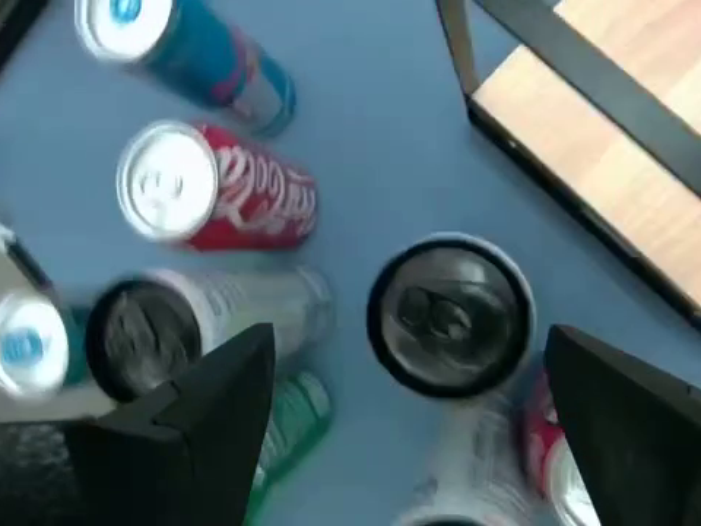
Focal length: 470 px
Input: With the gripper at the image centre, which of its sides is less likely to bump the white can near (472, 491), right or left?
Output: Left.
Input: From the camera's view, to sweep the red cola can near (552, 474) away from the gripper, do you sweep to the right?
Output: Yes.
